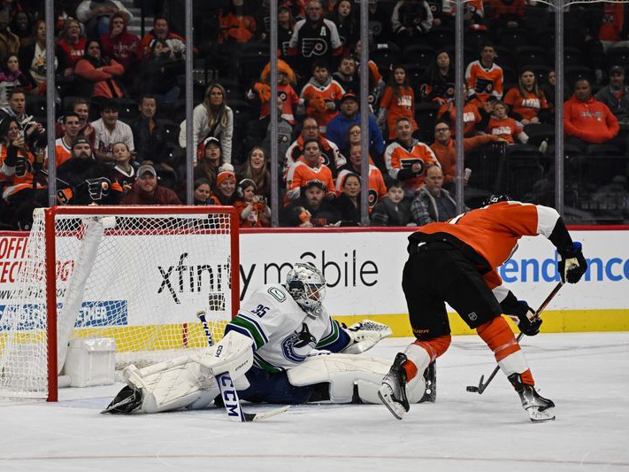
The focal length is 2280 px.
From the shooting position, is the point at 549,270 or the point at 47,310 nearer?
the point at 47,310

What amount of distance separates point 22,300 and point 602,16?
9994mm

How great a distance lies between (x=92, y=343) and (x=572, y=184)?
8400mm

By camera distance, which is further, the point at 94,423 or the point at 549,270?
the point at 549,270

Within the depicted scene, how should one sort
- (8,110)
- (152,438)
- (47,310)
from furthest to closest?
(8,110)
(47,310)
(152,438)

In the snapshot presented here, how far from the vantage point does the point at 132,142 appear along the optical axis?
18.4 meters

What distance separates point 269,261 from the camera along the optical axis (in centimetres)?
1783

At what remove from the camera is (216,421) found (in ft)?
34.5

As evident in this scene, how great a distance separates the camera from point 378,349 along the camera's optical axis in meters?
17.0

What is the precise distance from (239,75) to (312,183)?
1.12 meters

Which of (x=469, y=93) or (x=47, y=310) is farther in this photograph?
(x=469, y=93)

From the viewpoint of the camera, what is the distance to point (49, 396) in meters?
12.1

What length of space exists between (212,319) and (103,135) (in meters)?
4.57

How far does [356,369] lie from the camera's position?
11423 mm

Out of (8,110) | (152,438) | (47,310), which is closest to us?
(152,438)

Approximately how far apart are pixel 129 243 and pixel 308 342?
288 centimetres

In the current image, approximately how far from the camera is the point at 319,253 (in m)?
18.2

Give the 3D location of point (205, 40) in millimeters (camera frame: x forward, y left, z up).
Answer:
(18901, 903, 1622)

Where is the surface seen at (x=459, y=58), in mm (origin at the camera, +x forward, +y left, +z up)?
(20399, -1298, 1584)

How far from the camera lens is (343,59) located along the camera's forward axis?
19.9 m

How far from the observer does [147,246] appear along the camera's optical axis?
14.0 m

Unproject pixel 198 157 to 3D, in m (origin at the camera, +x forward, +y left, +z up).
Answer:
(18.64, 0.95, 0.64)

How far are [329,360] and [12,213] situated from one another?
20.3 ft
